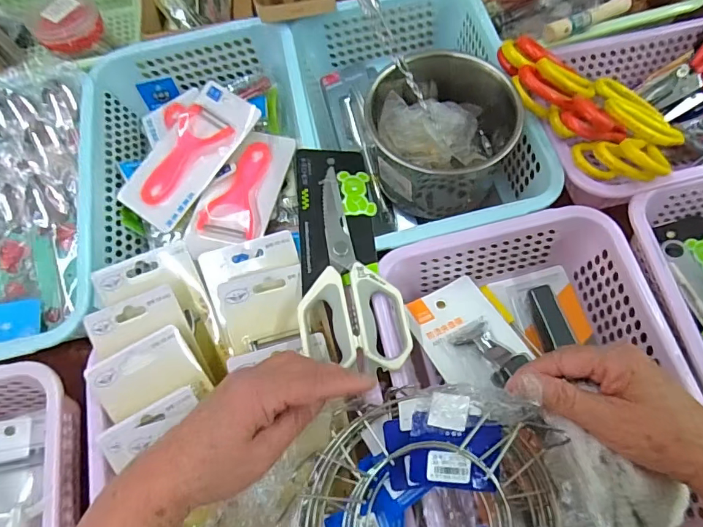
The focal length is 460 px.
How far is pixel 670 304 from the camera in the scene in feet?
1.298

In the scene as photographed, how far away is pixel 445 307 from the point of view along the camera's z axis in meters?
0.465

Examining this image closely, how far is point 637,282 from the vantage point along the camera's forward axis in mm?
406

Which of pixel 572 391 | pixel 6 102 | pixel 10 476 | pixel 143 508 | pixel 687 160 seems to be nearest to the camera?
pixel 143 508

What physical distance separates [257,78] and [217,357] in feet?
1.269

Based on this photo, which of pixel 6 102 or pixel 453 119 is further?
pixel 6 102

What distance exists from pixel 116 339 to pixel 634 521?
433 mm

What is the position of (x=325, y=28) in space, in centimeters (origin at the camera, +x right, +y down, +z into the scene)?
(-3.2, -30.8, 60.3)

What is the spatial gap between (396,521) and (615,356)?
0.198 m

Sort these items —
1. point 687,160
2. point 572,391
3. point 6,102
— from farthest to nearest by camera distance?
point 6,102
point 687,160
point 572,391

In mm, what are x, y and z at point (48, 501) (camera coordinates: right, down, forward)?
(-251, 199, 404)

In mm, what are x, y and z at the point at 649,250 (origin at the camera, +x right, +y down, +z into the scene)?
(289, -13, 420)

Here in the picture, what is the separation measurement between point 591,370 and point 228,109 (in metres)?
0.466

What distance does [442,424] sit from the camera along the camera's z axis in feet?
1.051

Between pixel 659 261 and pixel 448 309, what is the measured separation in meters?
0.205

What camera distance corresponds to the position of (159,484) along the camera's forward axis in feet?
0.866

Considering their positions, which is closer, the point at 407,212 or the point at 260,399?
the point at 260,399

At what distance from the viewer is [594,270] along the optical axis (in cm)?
45.4

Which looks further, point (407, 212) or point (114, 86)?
point (114, 86)

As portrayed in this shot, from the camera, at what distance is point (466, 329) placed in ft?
1.456

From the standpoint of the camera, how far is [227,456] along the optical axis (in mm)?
273

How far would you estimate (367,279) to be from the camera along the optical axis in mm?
422

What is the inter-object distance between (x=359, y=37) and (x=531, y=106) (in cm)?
26.5
